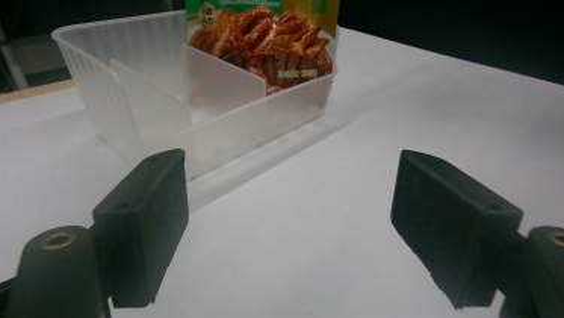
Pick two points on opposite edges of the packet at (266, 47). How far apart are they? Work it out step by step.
Physical size ≈ 14.5 cm
Endpoints: (195, 47), (334, 47)
Size in the image = 334 - 195 = 139 px
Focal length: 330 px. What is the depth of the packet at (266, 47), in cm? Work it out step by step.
Depth = focal length · physical size / size in the image = 330 · 14.5 / 139 = 34.4 cm
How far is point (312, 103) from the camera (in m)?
0.334
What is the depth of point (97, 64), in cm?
21.0
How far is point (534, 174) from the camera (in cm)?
30.7
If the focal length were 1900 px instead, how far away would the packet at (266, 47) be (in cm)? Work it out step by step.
Depth = focal length · physical size / size in the image = 1900 · 14.5 / 139 = 198.2 cm
